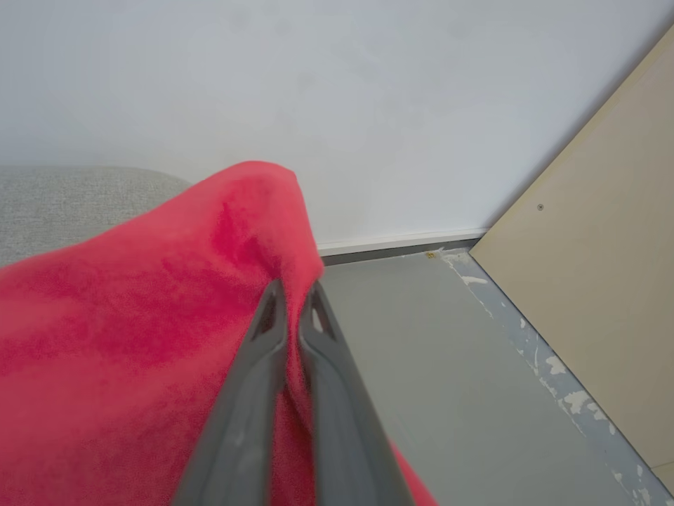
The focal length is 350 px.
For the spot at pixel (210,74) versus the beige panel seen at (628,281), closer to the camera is the spot at pixel (210,74).
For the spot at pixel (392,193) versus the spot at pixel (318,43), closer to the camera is the spot at pixel (318,43).
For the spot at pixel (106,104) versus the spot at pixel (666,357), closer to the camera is the spot at pixel (106,104).
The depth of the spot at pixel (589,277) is 0.62m.
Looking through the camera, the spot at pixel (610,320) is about 0.60m away.
